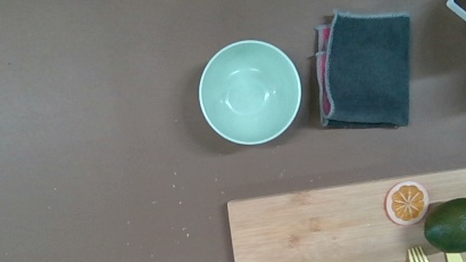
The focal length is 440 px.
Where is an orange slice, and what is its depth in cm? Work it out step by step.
Position in the image: (407, 199)
Edge pixels: (385, 203), (429, 203)
Span in the image = 429 - 385 = 44 px
Actual span: about 5.7 cm
Distance from the camera = focal length * actual span / span in the image = 440 * 5.7 / 44 = 57.0 cm
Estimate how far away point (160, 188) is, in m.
0.584
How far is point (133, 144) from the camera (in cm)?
57.6
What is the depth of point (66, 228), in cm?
59.0
